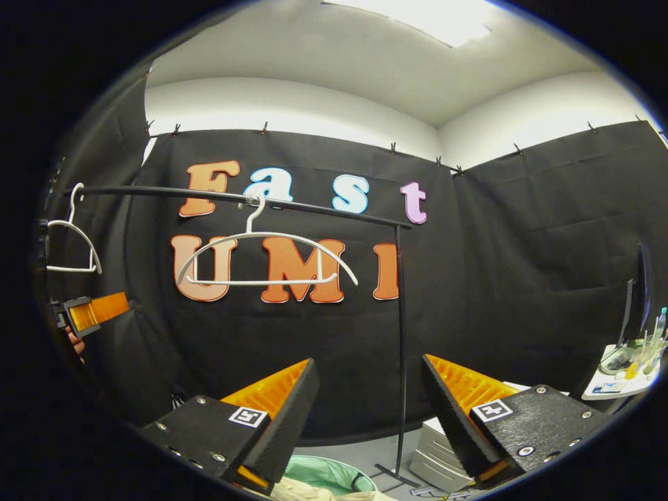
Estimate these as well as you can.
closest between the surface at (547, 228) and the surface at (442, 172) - the surface at (547, 228)
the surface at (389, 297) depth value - 112.4 cm
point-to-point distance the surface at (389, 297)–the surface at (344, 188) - 71.4 cm
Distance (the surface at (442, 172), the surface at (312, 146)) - 101.6 cm
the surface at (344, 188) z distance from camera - 119.7 cm
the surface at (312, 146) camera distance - 117.7 cm
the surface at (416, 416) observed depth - 98.5 cm
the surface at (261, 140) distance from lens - 108.8 cm
